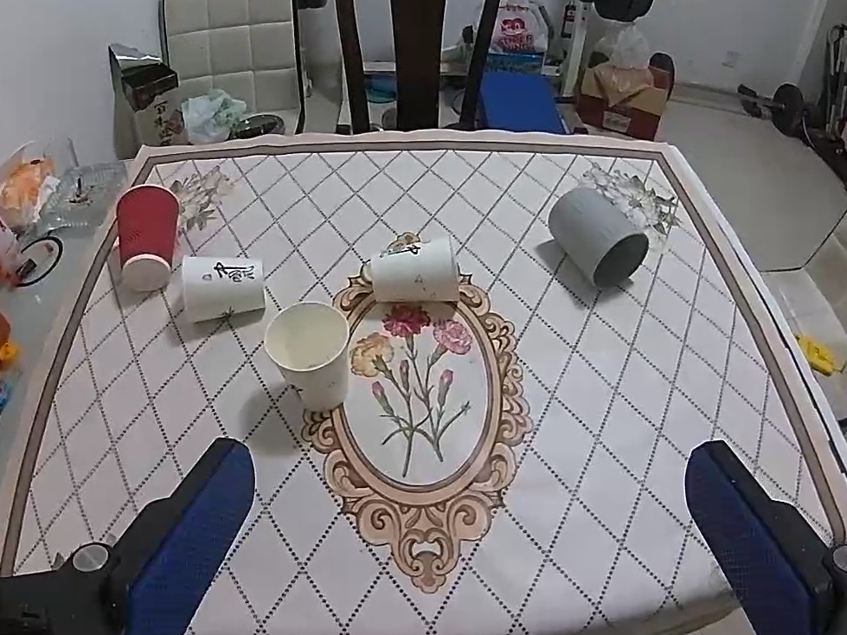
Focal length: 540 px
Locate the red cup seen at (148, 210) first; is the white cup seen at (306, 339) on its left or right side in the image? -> Right
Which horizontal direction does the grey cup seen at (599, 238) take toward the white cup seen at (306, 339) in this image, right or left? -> Left
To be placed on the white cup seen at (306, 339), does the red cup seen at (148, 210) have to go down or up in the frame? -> Down
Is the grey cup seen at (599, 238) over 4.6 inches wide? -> No
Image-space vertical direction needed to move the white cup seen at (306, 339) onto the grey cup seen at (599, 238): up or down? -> Up
